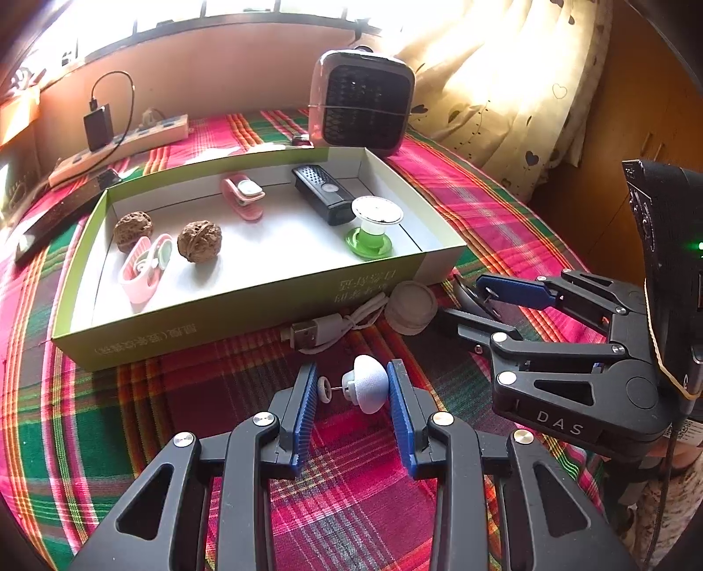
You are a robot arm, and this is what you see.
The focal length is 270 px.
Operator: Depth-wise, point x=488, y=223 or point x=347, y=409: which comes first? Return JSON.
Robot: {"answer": "point x=347, y=409"}
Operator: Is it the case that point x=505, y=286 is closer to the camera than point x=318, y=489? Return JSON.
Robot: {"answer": false}
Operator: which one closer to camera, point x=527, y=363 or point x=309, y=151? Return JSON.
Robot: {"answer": "point x=527, y=363"}
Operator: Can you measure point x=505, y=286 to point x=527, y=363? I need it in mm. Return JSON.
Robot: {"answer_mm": 77}
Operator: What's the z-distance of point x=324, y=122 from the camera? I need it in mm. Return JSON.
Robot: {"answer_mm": 248}
